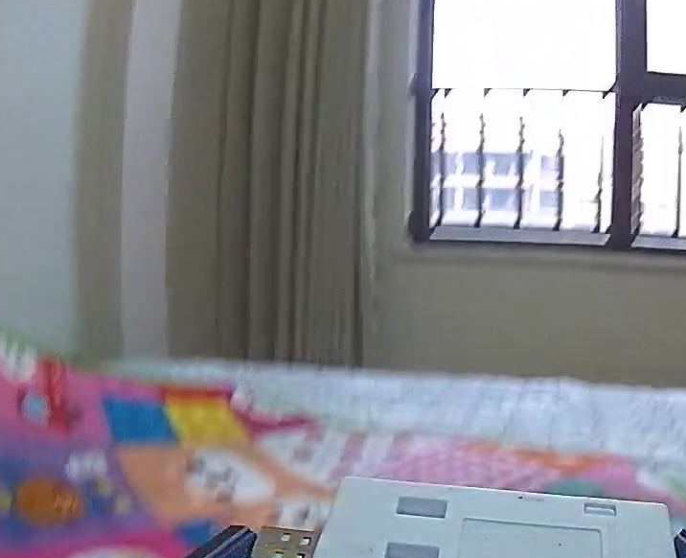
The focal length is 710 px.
<question>Which is nearer to us in this shot, point (380, 136) or point (75, 78)? Use a full sentence.</question>
<answer>From the camera's viewpoint, the closer of point (380, 136) and point (75, 78) is point (75, 78).</answer>
<question>What's the camera depth reading for point (398, 223)? Use a full sentence.</question>
<answer>The range from the camera to point (398, 223) is 7.6 feet.</answer>
<question>need distance point (199, 334) to point (596, 241)
Use a full sentence.</question>
<answer>The direct distance between point (199, 334) and point (596, 241) works out to 4.3 feet.</answer>
<question>What's the spatial distance between point (380, 136) and point (398, 223)? Use a full sentence.</question>
<answer>In the real scene, point (380, 136) and point (398, 223) are separated by 0.9 feet, point to point.</answer>
<question>From this vantage point, how far off is point (464, 225)? Use a full sentence.</question>
<answer>The estimated depth of point (464, 225) from the camera is 7.6 feet.</answer>
<question>So how far is point (75, 78) from point (464, 225)? Use a full sentence.</question>
<answer>As the crow flies, point (75, 78) to point (464, 225) is 4.3 feet.</answer>
